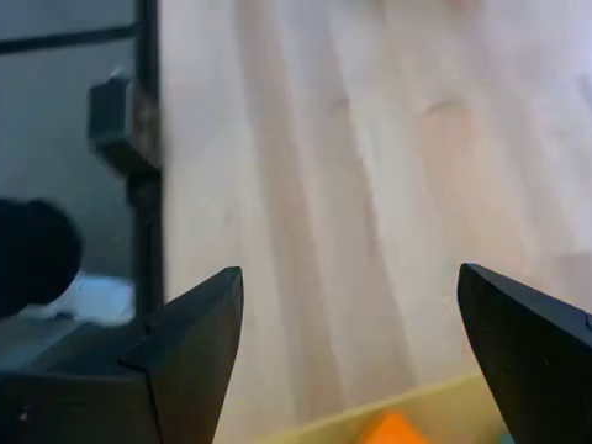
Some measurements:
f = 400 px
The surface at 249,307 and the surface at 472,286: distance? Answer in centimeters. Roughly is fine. 17 centimeters.
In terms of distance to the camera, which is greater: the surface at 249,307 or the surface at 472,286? The surface at 249,307.
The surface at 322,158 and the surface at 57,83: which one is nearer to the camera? The surface at 322,158.
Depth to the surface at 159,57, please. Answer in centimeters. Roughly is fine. 33 centimeters.
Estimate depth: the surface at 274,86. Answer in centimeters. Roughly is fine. 31 centimeters.
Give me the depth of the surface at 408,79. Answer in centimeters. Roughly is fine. 30 centimeters.
